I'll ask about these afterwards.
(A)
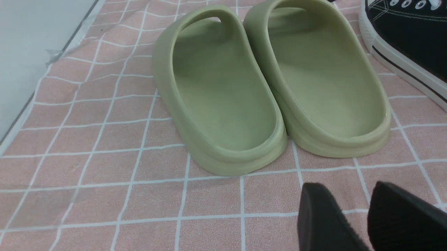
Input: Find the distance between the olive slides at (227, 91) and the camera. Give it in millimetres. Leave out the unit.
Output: 322
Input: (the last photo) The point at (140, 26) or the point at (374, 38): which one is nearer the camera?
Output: point at (374, 38)
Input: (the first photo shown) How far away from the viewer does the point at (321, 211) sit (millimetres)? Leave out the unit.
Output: 95
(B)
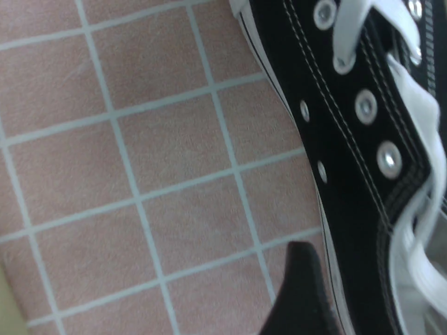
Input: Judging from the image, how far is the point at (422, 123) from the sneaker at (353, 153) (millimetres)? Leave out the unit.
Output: 26
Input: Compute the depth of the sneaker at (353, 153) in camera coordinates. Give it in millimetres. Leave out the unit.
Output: 137
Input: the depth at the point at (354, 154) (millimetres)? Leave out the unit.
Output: 136
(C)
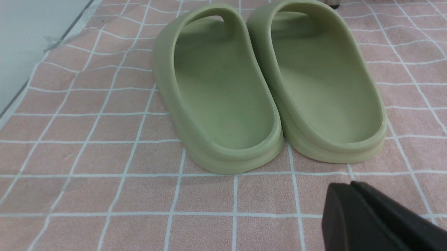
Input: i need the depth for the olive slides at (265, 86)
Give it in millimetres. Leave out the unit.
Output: 292
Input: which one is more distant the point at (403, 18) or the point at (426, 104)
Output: point at (403, 18)
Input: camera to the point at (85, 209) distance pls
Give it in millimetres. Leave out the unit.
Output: 254
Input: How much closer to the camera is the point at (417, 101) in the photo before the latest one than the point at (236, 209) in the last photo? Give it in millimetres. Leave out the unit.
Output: 128
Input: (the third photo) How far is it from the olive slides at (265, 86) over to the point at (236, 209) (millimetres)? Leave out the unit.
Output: 115
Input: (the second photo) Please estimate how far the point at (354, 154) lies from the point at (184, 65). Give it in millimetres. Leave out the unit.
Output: 97
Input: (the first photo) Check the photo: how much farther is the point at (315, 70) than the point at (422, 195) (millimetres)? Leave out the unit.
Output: 91
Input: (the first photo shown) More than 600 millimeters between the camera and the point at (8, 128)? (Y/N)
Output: N
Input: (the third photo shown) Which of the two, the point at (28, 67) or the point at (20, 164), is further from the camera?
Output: point at (28, 67)
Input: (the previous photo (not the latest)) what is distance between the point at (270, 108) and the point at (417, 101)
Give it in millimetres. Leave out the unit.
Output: 89
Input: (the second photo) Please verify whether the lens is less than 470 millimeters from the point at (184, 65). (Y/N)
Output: Y
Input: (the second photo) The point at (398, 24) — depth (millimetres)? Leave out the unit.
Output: 122
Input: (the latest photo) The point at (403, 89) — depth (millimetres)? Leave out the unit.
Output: 334
